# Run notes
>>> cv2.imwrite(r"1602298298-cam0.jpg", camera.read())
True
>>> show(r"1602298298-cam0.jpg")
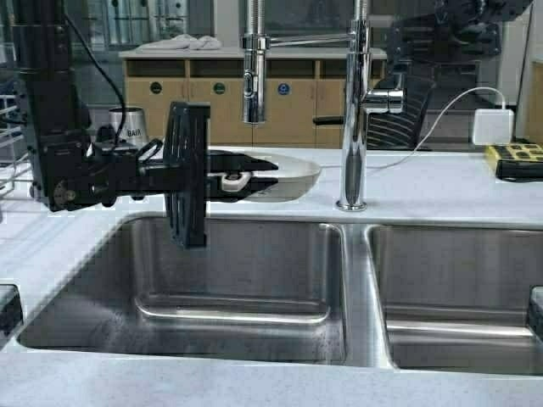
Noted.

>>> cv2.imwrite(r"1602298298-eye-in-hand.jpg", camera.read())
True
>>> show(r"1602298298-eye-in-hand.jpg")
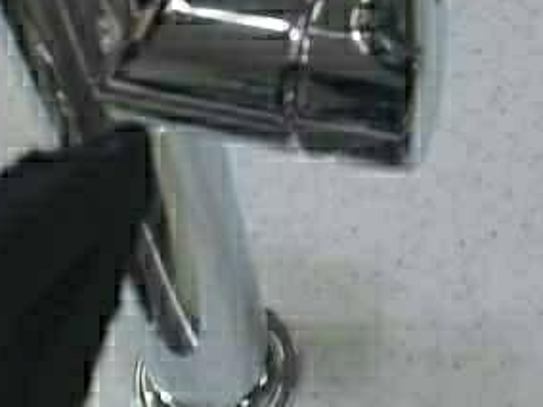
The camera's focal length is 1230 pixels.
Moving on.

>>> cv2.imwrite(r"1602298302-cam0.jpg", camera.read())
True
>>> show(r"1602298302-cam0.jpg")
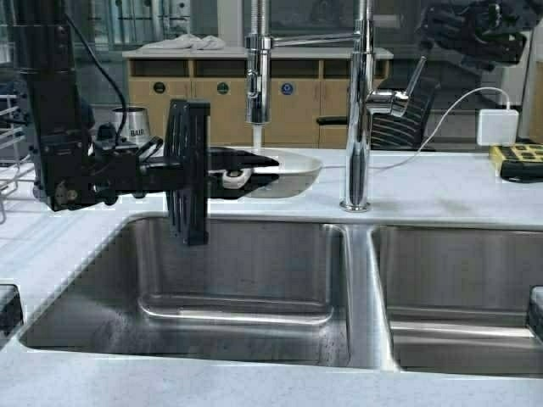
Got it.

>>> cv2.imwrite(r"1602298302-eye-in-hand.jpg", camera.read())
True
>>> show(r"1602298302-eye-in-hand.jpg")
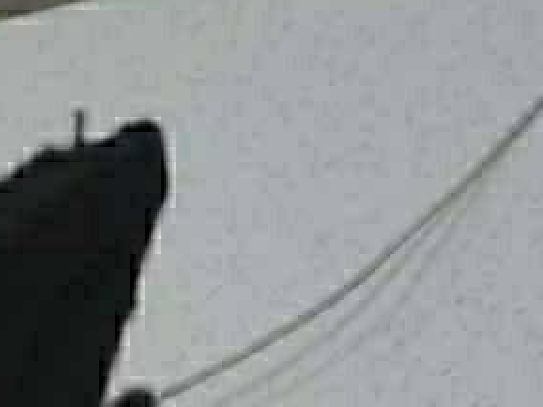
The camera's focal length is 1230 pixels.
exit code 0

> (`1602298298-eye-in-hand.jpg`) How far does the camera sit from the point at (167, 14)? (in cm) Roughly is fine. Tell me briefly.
26 centimeters from the camera.
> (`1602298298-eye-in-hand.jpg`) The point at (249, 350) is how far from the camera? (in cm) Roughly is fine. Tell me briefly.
Depth: 40 centimeters.
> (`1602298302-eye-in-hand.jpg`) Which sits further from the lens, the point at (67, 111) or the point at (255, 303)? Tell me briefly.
Looks like the point at (67, 111).
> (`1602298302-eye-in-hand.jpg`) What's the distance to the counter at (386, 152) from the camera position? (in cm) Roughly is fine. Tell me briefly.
56 centimeters, roughly.
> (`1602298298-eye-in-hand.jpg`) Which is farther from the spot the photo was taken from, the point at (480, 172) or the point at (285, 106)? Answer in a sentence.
I think the point at (480, 172).
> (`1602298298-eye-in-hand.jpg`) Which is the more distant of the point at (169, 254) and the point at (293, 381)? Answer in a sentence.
The point at (293, 381) is further.
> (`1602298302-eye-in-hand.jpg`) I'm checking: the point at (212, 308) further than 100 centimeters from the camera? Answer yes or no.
no
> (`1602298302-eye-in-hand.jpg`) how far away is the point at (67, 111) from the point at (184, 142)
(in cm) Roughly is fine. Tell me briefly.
9 centimeters
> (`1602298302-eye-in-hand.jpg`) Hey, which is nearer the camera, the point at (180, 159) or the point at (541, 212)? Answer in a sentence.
The closer one is the point at (541, 212).
